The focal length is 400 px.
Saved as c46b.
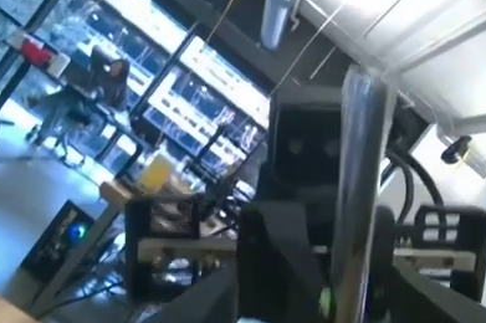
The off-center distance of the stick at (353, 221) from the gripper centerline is 7mm to the right.
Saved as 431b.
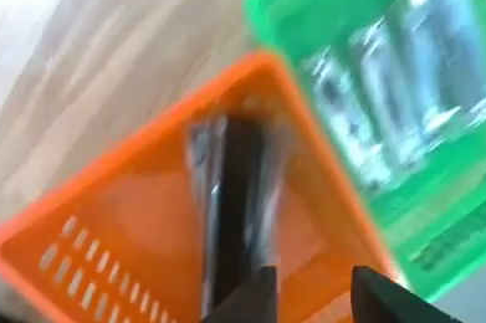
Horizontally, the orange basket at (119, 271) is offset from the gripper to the left.
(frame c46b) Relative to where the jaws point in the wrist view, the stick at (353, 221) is 19mm up.
